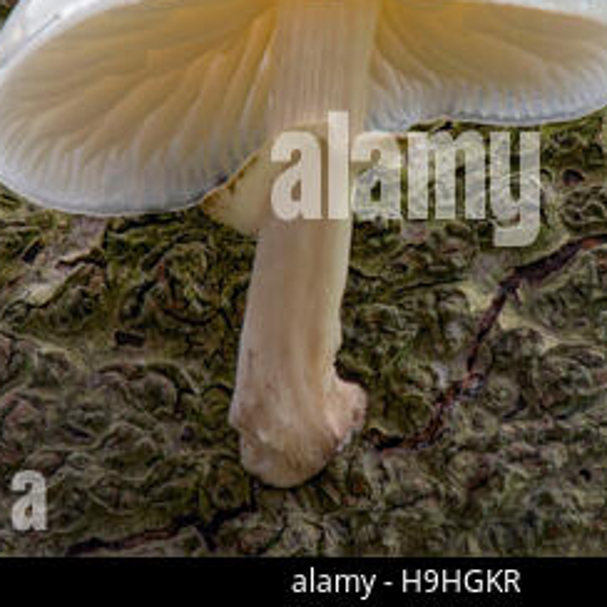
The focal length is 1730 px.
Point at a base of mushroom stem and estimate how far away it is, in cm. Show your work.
Location: (307, 446)
Edges: (242, 463), (364, 411)
Apparent span = √((364 - 242)² + (463 - 411)²) = 133 px
Real span ≈ 1.1 cm
Distance from the camera = focal length · real span / apparent span = 1730 · 1.1 / 133 = 14.3 cm
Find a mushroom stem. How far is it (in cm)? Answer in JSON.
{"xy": [302, 254], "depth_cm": 14.4}
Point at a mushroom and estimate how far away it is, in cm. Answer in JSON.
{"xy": [297, 53], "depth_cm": 14.1}
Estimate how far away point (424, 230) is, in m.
0.161
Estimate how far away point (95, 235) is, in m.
0.161
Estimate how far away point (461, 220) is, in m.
0.161
